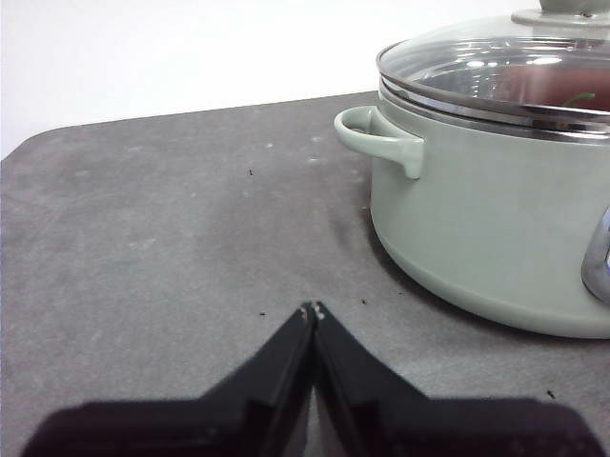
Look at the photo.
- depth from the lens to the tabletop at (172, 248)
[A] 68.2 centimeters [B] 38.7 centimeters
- [B] 38.7 centimeters
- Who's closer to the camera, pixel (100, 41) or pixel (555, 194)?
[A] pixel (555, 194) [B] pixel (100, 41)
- [A] pixel (555, 194)
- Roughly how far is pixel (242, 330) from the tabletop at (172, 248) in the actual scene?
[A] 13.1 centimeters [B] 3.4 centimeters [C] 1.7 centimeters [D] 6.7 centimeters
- [A] 13.1 centimeters
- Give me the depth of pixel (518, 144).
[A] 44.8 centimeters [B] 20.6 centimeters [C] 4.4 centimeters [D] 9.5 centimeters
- [B] 20.6 centimeters
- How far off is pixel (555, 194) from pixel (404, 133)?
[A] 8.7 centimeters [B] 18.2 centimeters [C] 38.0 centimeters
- [A] 8.7 centimeters
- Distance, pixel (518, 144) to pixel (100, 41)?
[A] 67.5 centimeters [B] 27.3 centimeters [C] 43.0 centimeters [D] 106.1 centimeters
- [A] 67.5 centimeters
